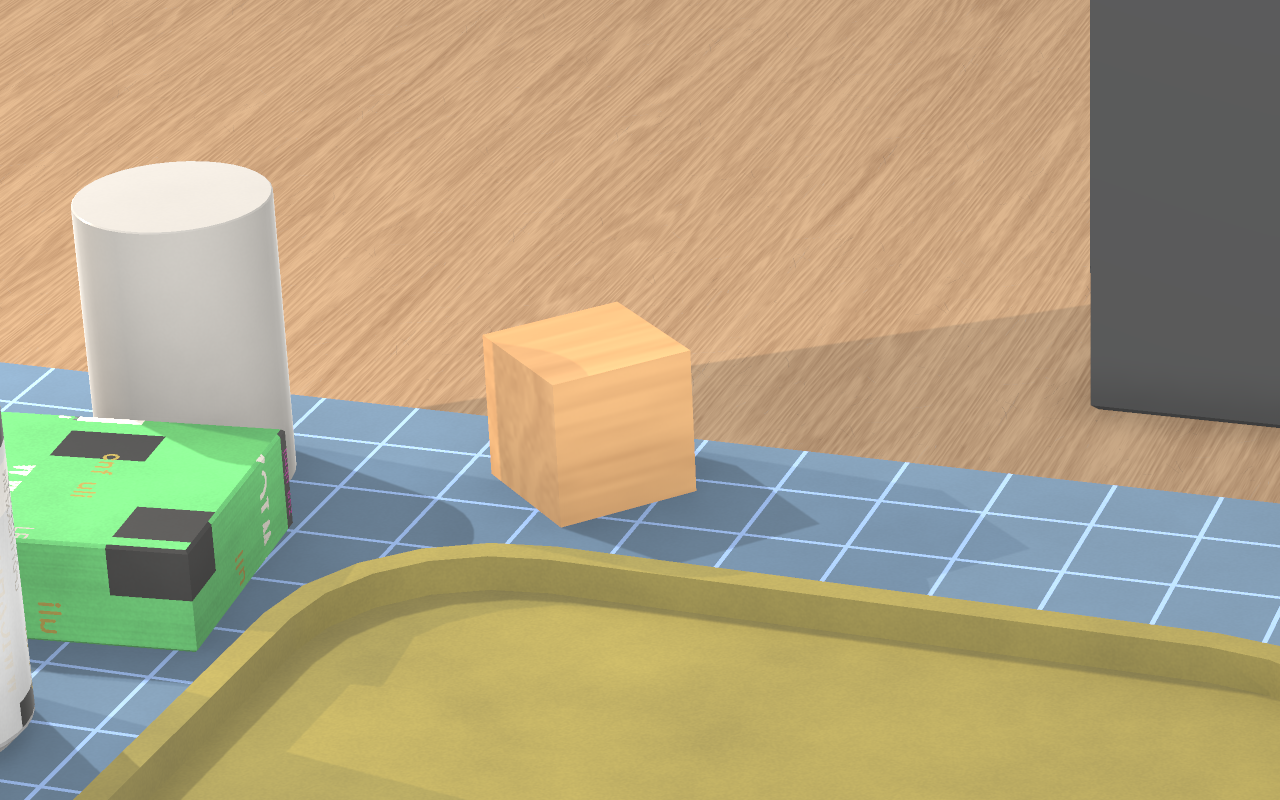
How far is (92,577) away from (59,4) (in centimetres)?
252.9

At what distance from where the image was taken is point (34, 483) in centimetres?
102.9

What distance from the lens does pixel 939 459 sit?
256.6 cm

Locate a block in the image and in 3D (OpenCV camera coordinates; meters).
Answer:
(590,413), at (-0.012, 0.003, 1.048)

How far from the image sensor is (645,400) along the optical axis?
105.5 cm

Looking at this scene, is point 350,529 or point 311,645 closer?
point 311,645

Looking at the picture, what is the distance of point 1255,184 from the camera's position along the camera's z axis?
252.3cm

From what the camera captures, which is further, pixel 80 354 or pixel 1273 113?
pixel 80 354

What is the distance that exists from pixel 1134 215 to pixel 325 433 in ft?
4.918

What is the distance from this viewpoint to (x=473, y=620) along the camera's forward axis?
3.292 ft

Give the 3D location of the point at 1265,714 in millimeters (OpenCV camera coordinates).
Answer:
(141, 71, 942)

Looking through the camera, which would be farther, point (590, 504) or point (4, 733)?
point (590, 504)

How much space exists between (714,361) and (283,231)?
0.404m

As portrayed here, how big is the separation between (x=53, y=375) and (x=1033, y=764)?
0.355 meters

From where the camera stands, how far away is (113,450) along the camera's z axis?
1.045 m

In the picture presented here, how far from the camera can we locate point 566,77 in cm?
324.9

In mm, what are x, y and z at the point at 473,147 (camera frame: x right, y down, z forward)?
(-124, -188, 3114)

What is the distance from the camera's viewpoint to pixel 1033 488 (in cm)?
106.5
